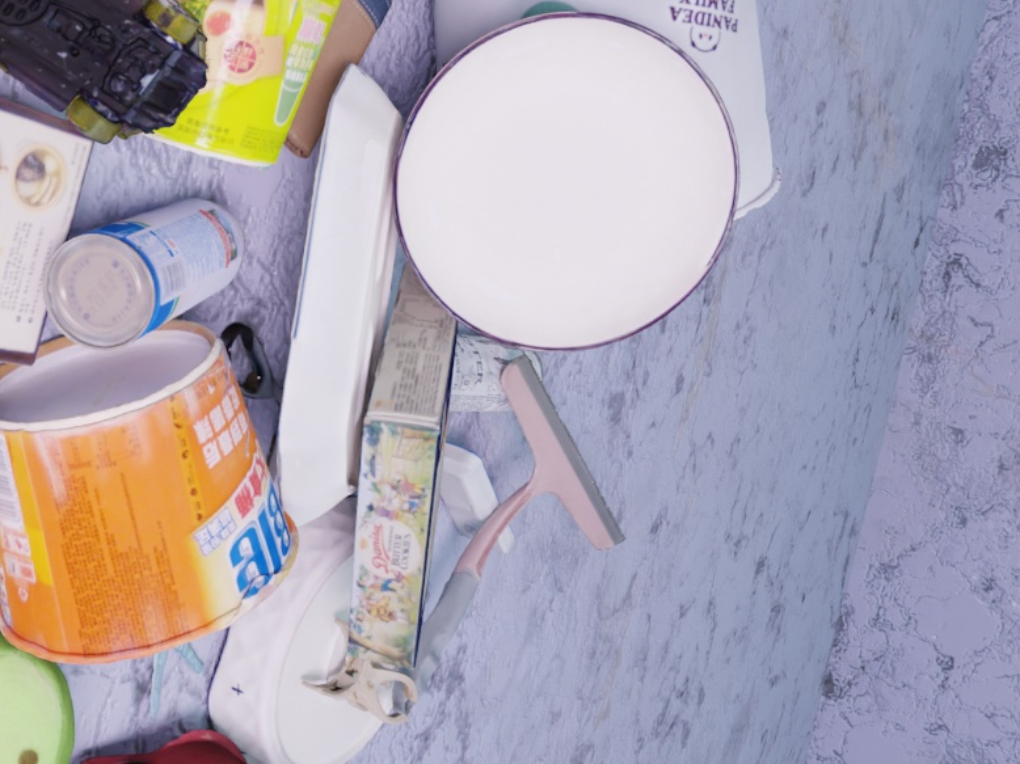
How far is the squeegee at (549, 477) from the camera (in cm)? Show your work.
Edge pixels: (520, 358), (417, 694)
Physical span ≈ 26.5 cm
Span in the image = √((520 - 417)² + (694 - 358)²) = 351 px
Focal length ≈ 1200 px
Distance = focal length · physical span / span in the image = 1200 · 26.5 / 351 = 90.6 cm
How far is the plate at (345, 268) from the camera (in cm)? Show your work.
Edge pixels: (369, 75), (302, 526)
Physical span ≈ 26.2 cm
Span in the image = √((369 - 302)² + (526 - 75)²) = 456 px
Distance = focal length · physical span / span in the image = 1200 · 26.2 / 456 = 68.9 cm
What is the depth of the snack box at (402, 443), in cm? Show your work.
Edge pixels: (423, 284), (374, 662)
Physical span ≈ 23.6 cm
Span in the image = √((423 - 374)² + (662 - 284)²) = 381 px
Distance = focal length · physical span / span in the image = 1200 · 23.6 / 381 = 74.3 cm
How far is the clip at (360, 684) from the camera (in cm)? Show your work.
Edge pixels: (305, 677), (405, 721)
Physical span ≈ 7.3 cm
Span in the image = √((405 - 305)² + (721 - 677)²) = 109 px
Distance = focal length · physical span / span in the image = 1200 · 7.3 / 109 = 80.4 cm
